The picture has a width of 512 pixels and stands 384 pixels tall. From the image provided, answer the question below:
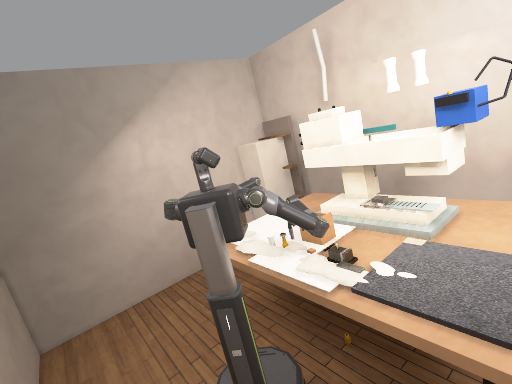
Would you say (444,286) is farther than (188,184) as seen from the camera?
No

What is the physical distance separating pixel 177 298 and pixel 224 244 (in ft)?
7.433

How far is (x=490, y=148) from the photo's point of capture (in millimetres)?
2306

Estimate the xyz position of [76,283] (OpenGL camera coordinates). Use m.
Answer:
(-1.878, -0.957, -2.949)

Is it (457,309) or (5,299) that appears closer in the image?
(457,309)

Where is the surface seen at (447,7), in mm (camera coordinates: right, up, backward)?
(1519, 1463, -2235)

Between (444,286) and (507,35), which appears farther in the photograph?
(507,35)

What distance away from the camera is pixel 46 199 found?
9.108 ft

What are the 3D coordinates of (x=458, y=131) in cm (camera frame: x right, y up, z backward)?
(125.3, 37.4, -174.4)

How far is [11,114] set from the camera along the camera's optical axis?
8.533 ft

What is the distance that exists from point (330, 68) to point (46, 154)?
310.5 centimetres

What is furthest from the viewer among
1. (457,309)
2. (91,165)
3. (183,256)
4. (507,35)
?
(183,256)

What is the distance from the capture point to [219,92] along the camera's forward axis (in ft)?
12.761

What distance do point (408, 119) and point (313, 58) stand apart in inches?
52.11

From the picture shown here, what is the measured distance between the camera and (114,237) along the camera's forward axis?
3153 mm

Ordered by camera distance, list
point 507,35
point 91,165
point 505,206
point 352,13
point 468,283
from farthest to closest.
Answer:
point 91,165 > point 352,13 > point 507,35 > point 505,206 > point 468,283

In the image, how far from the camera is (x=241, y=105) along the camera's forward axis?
4113 mm

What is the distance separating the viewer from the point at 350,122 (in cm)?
221.8

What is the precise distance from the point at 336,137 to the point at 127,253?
2.607 metres

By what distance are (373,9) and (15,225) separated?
3927 millimetres

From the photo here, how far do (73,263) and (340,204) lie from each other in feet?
8.973

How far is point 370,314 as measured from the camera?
1204 millimetres

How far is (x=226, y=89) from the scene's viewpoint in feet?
12.974
